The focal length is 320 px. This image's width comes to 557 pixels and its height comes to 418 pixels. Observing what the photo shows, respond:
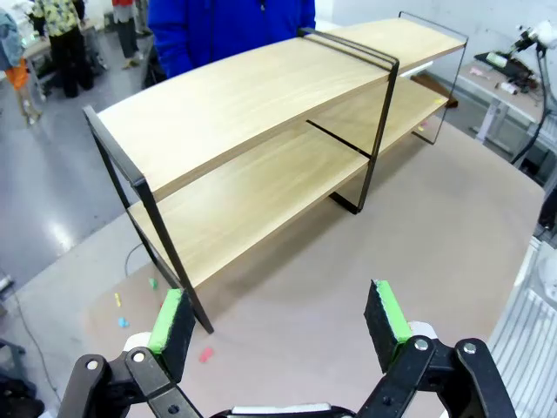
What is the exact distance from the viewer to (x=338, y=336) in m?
0.52

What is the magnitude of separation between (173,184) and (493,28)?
10.991ft

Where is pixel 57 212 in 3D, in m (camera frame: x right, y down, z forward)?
(-1.371, -0.004, 1.634)

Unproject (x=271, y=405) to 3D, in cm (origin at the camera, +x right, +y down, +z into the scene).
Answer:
(-1.2, 30.6, 44.1)

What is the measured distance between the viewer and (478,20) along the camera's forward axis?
220.5 cm

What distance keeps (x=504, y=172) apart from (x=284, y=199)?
76.1 cm

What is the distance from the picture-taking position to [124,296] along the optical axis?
55.6cm

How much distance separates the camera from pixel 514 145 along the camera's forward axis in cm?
219.6

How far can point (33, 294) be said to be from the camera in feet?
3.99

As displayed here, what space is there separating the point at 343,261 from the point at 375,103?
39.0 centimetres

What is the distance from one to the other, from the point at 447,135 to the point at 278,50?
27.41 inches

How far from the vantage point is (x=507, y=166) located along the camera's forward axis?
82.4 centimetres

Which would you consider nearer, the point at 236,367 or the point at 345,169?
the point at 236,367

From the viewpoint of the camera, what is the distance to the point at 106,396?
7.8 cm

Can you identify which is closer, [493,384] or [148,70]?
[493,384]

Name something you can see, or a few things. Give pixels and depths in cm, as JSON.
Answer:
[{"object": "shelves", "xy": [260, 88], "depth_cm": 38.6}]

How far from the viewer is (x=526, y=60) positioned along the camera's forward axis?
1974 millimetres

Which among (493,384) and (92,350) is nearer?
(493,384)
